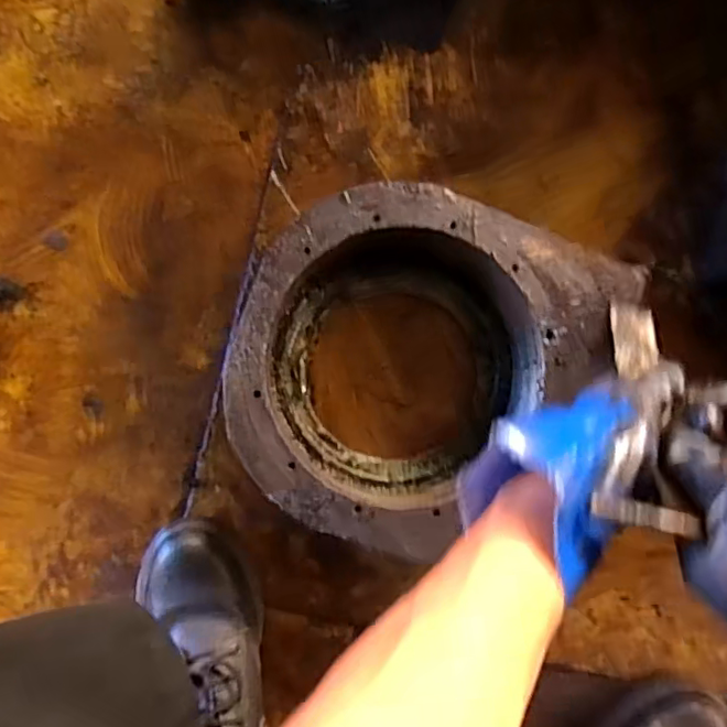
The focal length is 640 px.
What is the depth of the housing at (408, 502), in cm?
57.4
